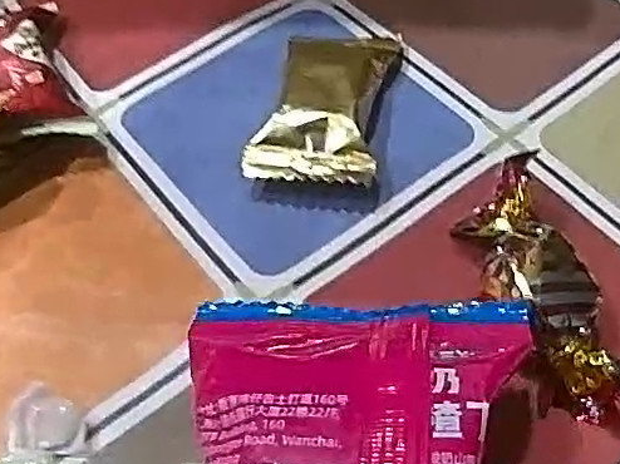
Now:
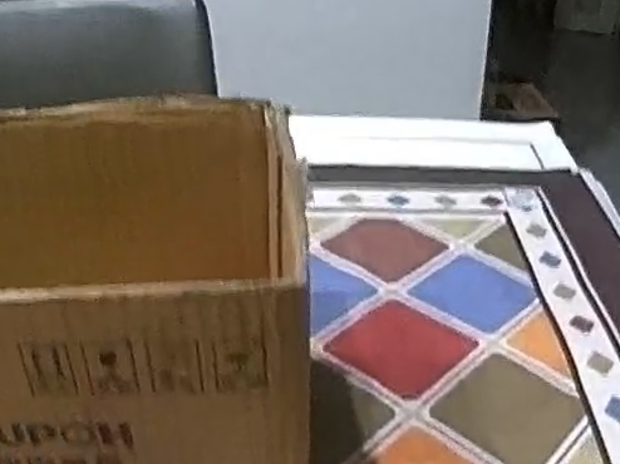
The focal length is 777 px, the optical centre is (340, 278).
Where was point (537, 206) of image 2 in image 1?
out of view
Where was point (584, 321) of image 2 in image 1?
out of view
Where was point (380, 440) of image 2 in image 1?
out of view
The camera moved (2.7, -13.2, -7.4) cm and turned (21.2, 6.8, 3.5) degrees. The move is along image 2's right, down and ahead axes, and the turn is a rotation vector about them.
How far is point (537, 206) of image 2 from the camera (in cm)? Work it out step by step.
Match in image 1: out of view, so can't triangulate
Estimated depth: about 58.3 cm
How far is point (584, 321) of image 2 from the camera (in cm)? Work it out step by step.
Match in image 1: out of view, so can't triangulate
Estimated depth: about 46.2 cm
